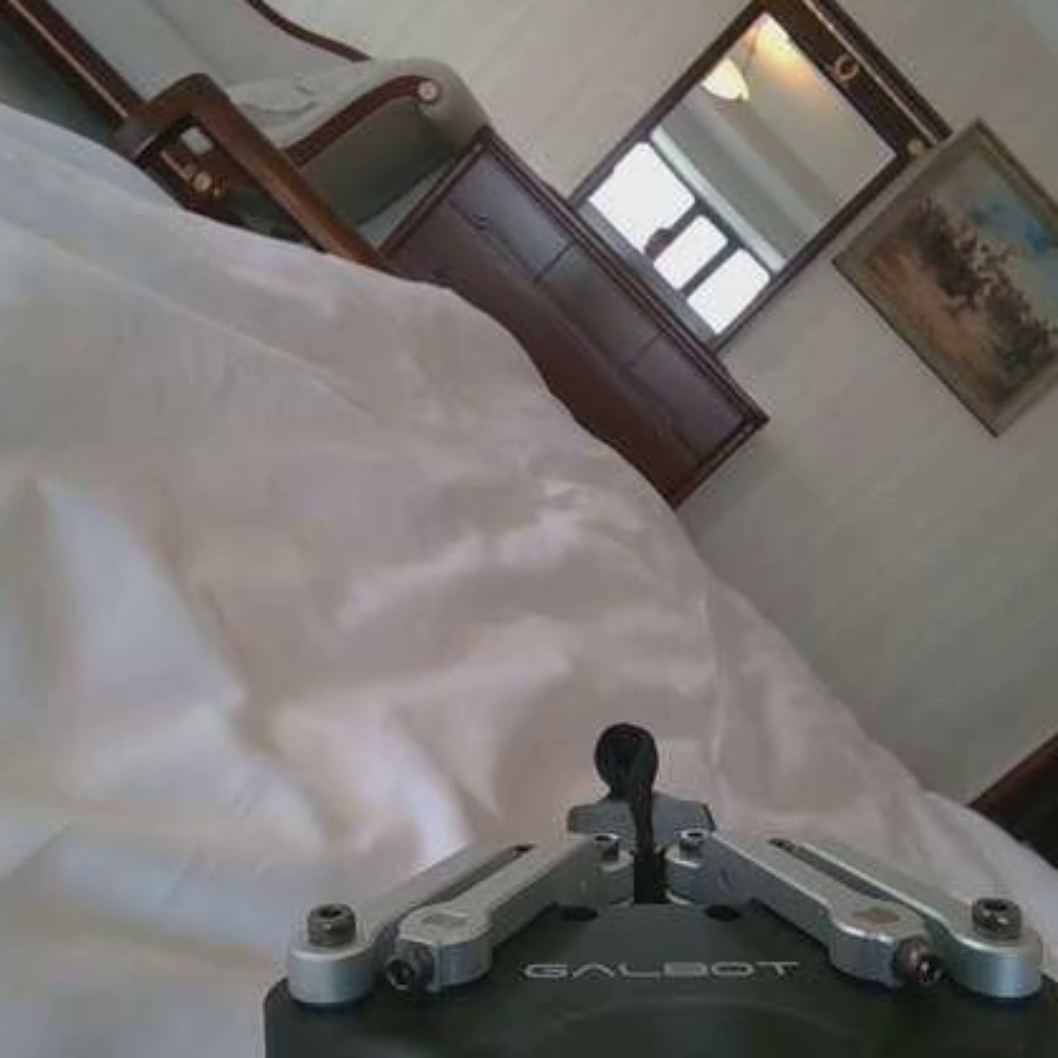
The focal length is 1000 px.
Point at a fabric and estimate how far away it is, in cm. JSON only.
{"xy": [210, 589], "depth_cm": 31.7}
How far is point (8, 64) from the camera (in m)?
2.747
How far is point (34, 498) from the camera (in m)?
0.268
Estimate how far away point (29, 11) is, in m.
2.495
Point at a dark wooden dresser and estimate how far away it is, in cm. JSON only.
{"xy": [491, 236], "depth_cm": 281.2}
